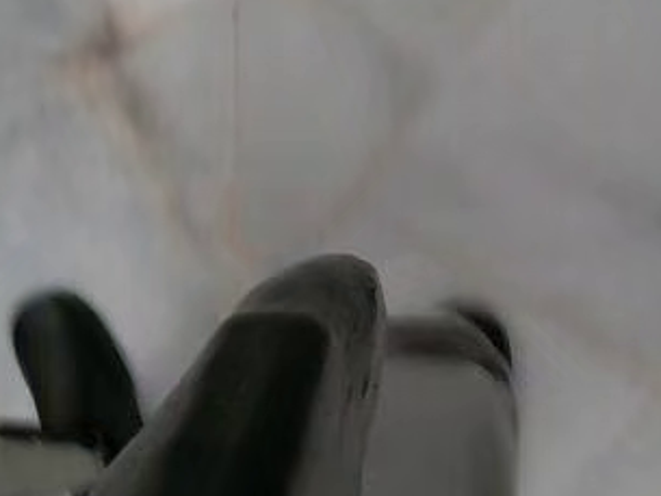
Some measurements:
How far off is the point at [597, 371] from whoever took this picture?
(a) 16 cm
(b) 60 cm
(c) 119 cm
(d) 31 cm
b
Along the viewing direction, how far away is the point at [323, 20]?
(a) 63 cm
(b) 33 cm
a
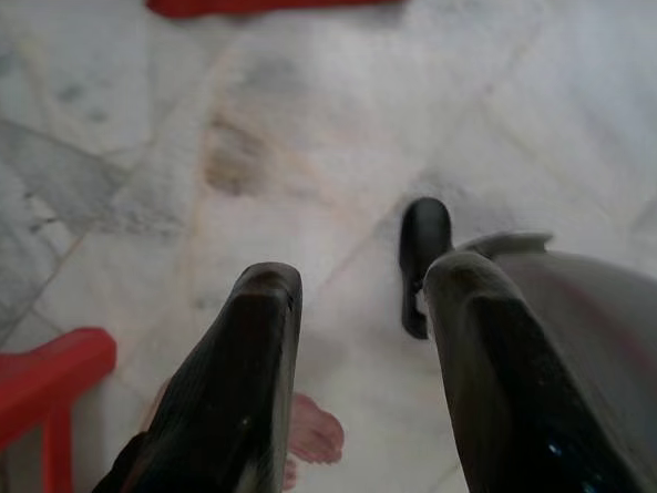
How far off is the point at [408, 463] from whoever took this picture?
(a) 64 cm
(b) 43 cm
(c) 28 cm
a
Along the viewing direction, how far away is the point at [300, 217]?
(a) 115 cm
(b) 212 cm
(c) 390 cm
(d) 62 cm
d
